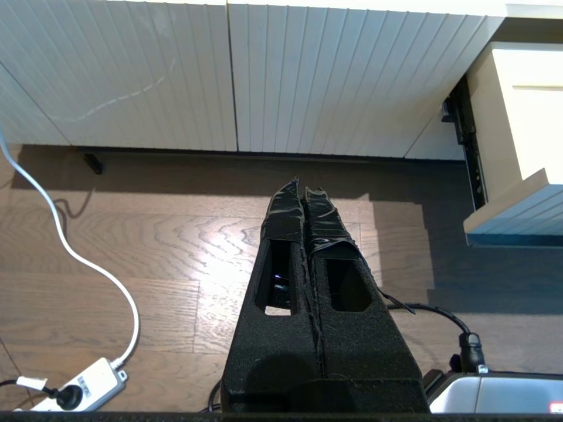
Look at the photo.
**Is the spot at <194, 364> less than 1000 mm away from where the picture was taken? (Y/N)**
Y

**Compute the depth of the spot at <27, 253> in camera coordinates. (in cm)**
Maybe 70.8 cm.

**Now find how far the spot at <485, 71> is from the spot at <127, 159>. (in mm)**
About 663 mm, straight-line.

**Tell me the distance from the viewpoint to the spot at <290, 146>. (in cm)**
That's 67.0 cm.

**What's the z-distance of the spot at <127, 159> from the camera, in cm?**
Roughly 79.7 cm.

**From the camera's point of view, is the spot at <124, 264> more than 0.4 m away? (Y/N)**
Y

